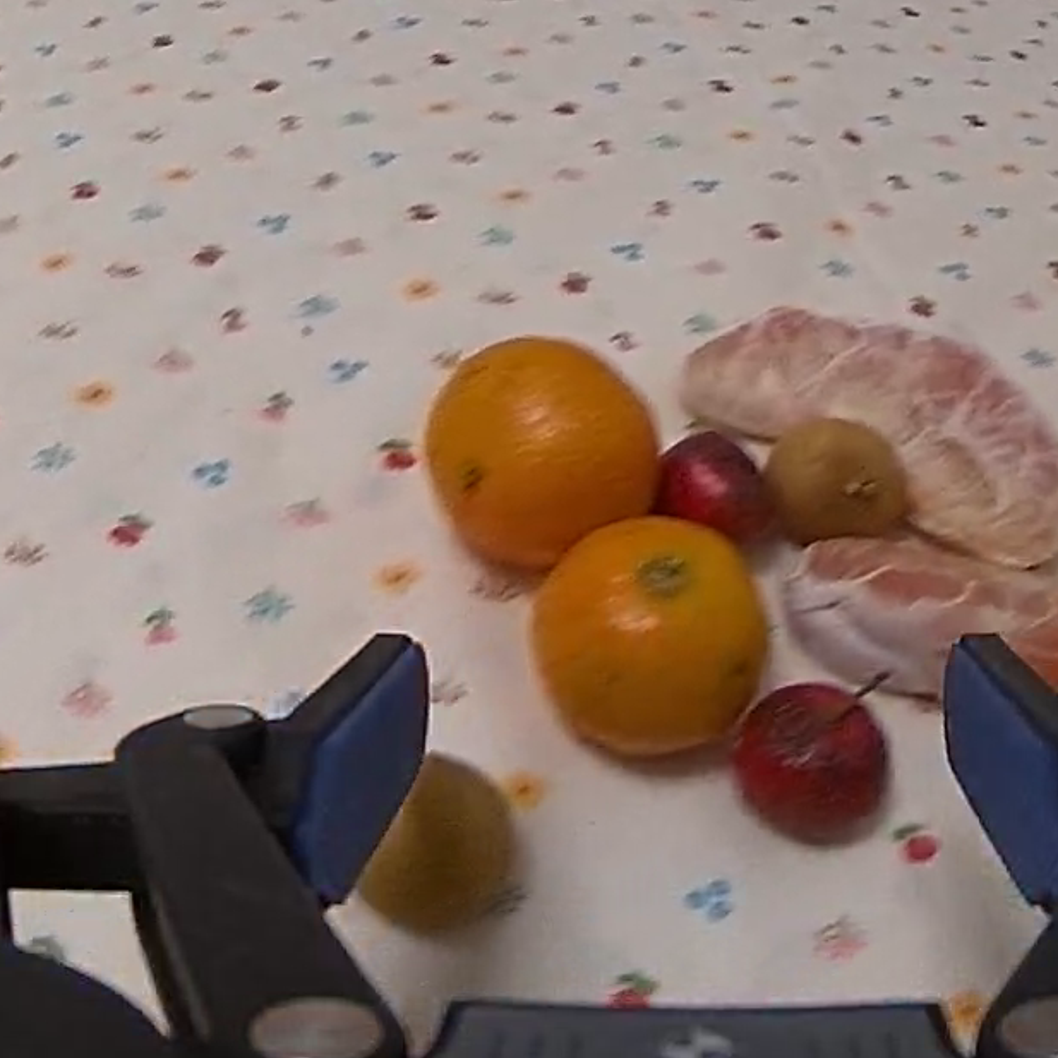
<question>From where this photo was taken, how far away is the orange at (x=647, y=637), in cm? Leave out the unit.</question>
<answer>19.2</answer>
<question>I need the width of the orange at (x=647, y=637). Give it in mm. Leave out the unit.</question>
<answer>38</answer>
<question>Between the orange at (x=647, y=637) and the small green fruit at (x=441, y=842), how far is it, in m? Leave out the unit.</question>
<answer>0.045</answer>
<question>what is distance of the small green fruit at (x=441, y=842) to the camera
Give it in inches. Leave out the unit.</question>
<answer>6.7</answer>
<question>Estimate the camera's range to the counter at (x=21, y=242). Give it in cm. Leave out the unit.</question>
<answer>27.9</answer>
